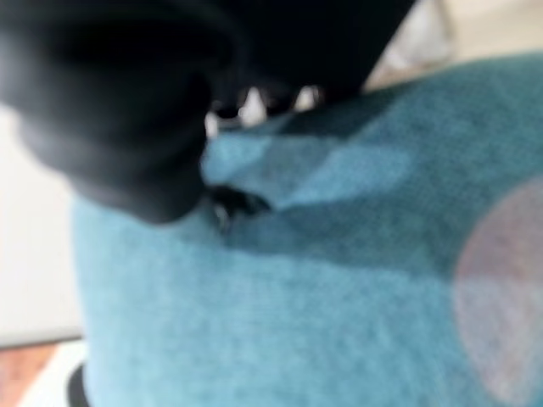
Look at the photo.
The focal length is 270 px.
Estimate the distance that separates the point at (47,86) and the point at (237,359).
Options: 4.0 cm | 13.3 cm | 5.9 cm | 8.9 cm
8.9 cm
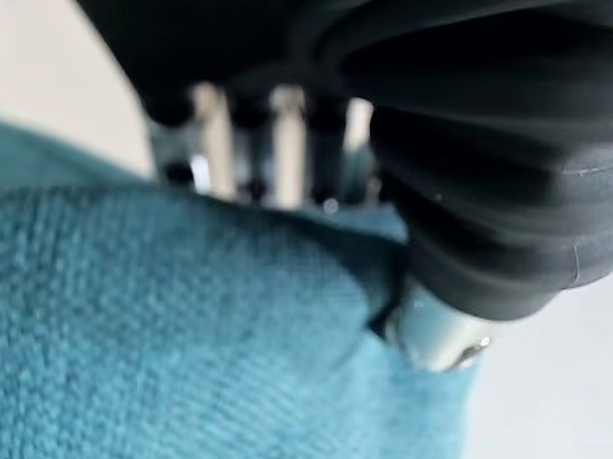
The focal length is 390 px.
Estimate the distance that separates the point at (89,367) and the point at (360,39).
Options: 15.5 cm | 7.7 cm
7.7 cm
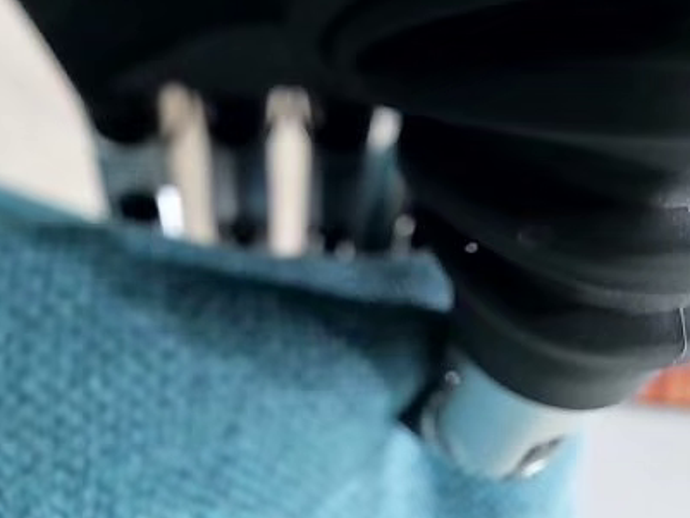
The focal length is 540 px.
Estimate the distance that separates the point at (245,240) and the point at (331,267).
1.9 cm
